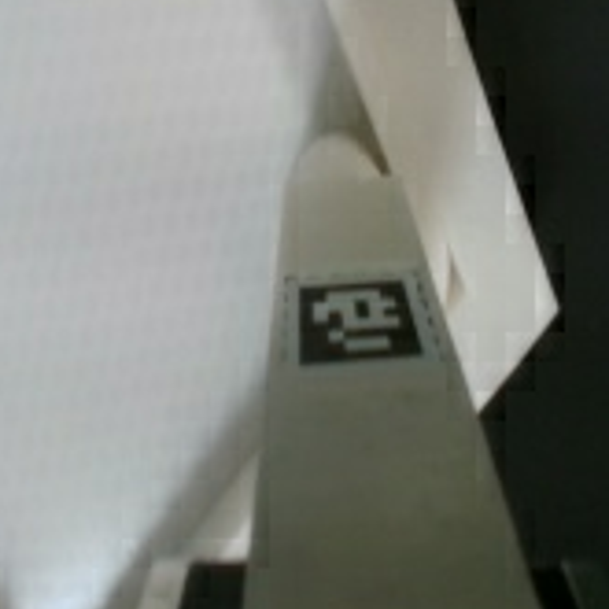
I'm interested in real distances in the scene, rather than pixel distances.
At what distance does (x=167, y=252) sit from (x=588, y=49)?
13.9cm

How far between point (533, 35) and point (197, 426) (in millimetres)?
130

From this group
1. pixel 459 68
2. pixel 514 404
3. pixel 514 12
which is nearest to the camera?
pixel 459 68

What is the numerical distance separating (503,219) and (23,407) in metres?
0.153

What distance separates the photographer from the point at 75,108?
0.179 m

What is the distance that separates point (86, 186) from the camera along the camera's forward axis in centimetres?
18.3

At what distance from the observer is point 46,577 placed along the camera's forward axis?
0.204m

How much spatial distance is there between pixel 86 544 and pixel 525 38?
0.172m

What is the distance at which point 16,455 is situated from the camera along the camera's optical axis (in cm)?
19.6

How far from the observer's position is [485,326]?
0.546 ft

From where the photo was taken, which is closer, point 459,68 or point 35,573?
point 459,68

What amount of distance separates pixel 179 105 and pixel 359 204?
3.03 inches

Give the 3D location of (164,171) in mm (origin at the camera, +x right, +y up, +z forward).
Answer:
(-43, 23, 183)

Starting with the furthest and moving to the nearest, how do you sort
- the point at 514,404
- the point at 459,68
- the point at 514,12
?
the point at 514,404, the point at 514,12, the point at 459,68

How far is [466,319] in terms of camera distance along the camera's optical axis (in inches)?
6.54

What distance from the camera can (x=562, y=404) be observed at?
0.201 metres

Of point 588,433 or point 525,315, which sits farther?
point 588,433

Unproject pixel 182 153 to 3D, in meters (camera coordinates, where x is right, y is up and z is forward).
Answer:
(-0.038, 0.026, 0.182)

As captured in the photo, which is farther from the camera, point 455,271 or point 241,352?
point 241,352

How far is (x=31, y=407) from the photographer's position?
194 millimetres

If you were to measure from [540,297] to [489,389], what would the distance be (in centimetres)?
2.1

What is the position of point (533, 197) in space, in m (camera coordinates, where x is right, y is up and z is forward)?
(0.075, 0.020, 0.189)

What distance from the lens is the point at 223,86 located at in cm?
17.9
